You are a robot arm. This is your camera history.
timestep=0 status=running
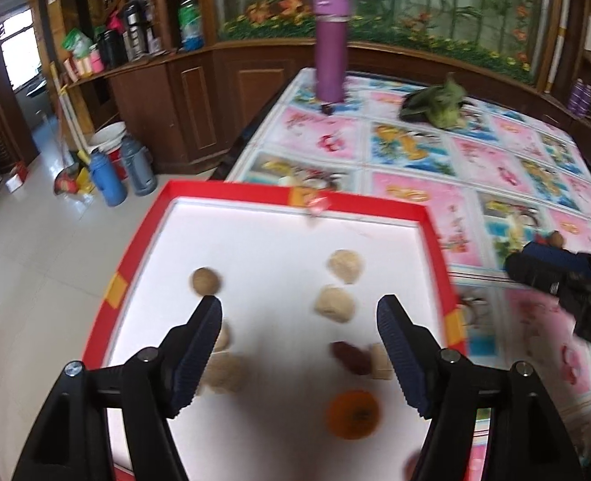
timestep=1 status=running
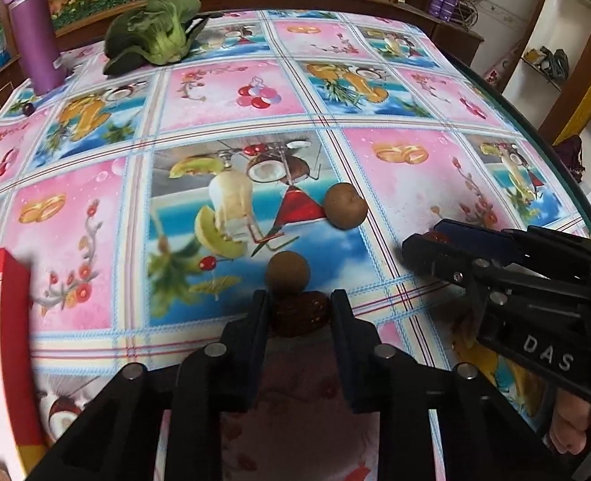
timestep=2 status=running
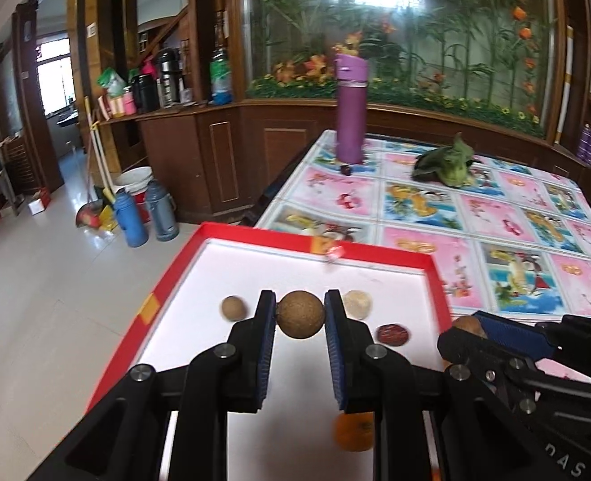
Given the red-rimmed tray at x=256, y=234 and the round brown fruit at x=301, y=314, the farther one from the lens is the red-rimmed tray.
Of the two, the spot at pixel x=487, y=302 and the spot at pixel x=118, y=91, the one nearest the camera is the spot at pixel x=487, y=302.
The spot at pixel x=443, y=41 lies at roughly 37 inches from the camera.
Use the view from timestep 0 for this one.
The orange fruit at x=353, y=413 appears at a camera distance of 5 inches.
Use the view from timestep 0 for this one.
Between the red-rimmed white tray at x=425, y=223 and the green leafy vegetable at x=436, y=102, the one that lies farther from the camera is the green leafy vegetable.
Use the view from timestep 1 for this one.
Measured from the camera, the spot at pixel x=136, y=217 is 6 inches away.
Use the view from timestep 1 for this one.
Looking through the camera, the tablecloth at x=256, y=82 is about 9 inches away.
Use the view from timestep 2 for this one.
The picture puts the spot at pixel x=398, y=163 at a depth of 22 inches.
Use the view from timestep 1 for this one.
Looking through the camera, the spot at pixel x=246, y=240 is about 6 inches away.
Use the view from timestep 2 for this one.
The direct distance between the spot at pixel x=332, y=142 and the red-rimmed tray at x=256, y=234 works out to 17 inches.
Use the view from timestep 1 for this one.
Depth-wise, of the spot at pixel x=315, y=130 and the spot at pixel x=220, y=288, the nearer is the spot at pixel x=220, y=288.
